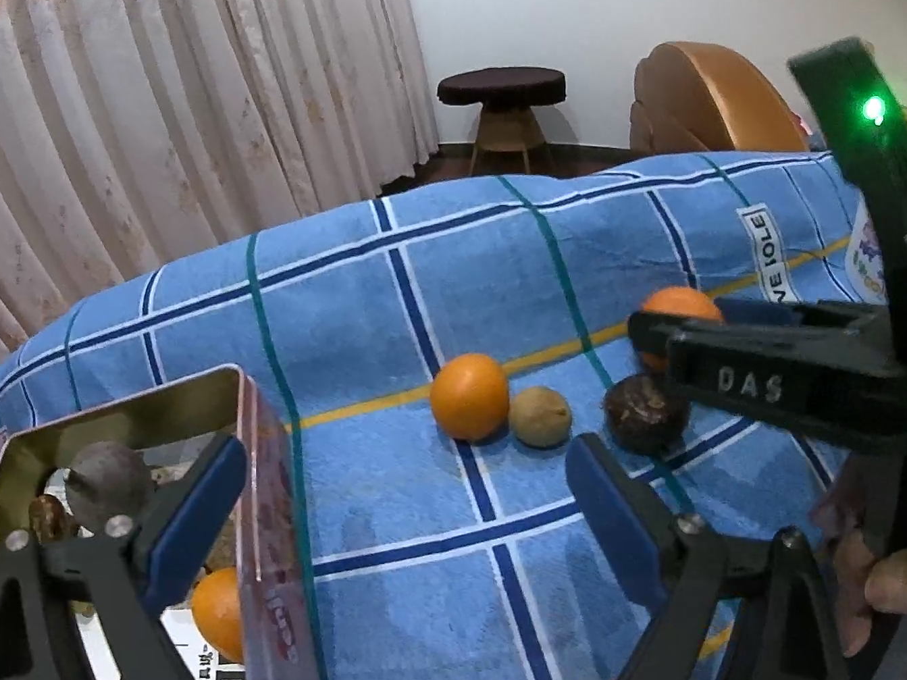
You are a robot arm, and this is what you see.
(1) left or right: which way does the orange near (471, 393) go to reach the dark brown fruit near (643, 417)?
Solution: right
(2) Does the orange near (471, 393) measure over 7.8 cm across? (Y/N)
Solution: N
